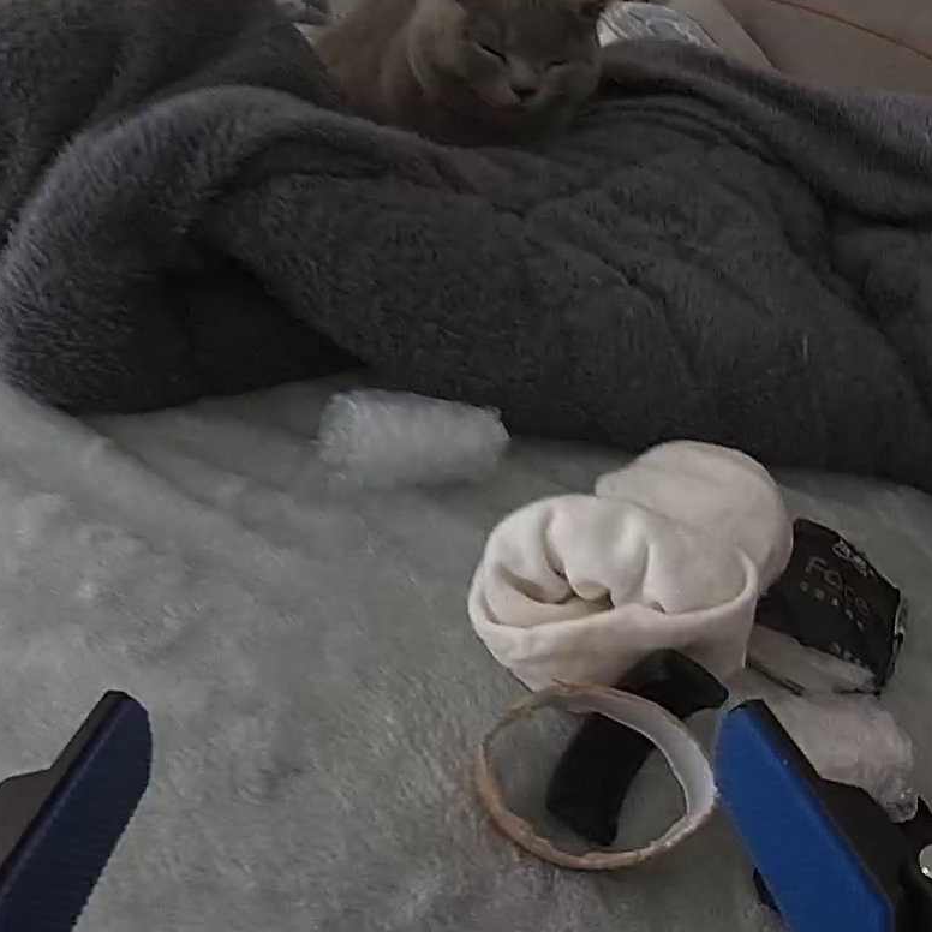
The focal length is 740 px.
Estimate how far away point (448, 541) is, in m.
0.25
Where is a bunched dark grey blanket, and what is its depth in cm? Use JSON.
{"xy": [614, 266], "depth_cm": 31.0}
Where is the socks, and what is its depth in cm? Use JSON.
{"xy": [627, 580], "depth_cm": 17.4}
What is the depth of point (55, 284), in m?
0.22
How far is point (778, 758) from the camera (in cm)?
9.1
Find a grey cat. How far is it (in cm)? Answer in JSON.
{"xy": [494, 46], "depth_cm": 32.9}
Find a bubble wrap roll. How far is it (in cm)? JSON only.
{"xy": [411, 441], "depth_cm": 24.3}
